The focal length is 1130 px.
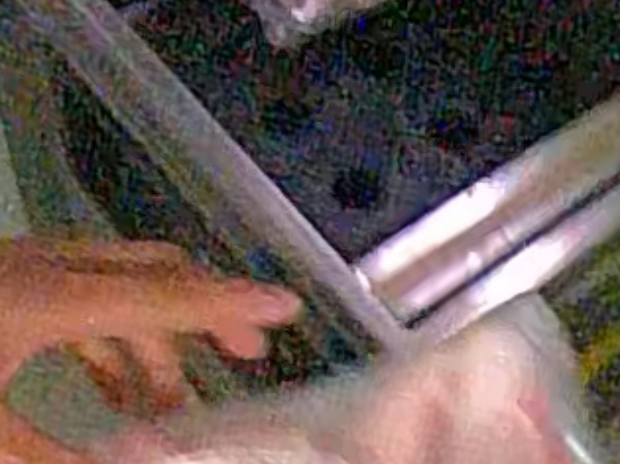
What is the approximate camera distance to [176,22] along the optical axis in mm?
860

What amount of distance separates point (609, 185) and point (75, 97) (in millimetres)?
428

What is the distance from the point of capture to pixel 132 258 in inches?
15.98

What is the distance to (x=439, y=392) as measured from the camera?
0.40 meters

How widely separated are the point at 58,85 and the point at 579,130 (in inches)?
16.50

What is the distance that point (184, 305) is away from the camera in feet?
1.27

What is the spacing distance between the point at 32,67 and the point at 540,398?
0.65 meters

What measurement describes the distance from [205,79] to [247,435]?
504 millimetres

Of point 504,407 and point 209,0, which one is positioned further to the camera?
point 209,0

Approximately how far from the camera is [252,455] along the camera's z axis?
0.39m

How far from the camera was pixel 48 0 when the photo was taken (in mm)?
881

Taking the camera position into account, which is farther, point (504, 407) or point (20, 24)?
point (20, 24)

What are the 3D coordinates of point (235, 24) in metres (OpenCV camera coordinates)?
(-0.056, -0.155, 0.855)

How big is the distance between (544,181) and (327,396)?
1.482 ft

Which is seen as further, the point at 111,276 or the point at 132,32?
the point at 132,32

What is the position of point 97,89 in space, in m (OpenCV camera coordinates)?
(-0.170, -0.114, 0.912)

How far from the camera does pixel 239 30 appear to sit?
85.5 centimetres

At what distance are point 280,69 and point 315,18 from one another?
46 mm

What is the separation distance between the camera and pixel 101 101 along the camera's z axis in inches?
36.04

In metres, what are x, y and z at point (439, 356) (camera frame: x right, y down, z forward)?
(0.047, 0.045, 0.408)

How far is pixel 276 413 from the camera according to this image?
0.40 meters
